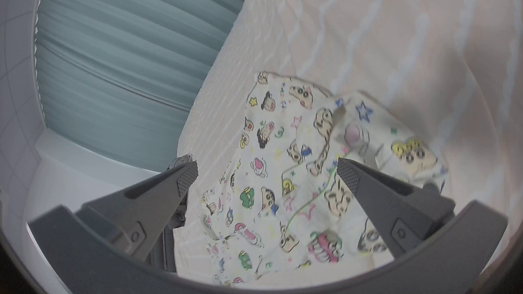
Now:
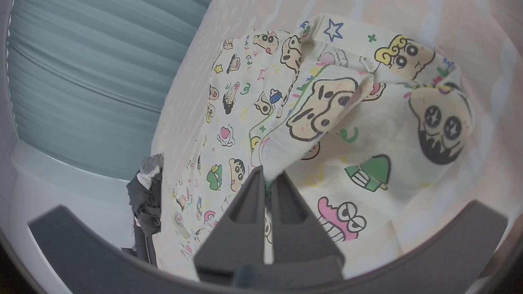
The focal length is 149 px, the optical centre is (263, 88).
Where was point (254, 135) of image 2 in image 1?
[285, 177]
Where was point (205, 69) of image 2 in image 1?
[238, 89]
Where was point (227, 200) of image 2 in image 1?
[257, 218]
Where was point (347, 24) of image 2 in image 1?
[376, 112]
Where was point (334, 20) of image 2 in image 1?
[366, 103]
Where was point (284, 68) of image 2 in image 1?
[315, 132]
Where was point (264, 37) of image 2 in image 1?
[299, 90]
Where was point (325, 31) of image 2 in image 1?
[356, 107]
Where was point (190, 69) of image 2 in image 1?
[221, 81]
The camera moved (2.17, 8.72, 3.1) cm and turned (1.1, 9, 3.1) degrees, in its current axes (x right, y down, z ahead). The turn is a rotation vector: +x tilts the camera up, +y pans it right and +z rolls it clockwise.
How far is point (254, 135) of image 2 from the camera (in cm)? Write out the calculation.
Same point in image 1: (285, 177)
Lens distortion: too large to triangulate
Estimated depth ≈ 18.9 cm
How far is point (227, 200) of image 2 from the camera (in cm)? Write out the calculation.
Same point in image 1: (257, 218)
Lens distortion: too large to triangulate
Estimated depth ≈ 19.4 cm
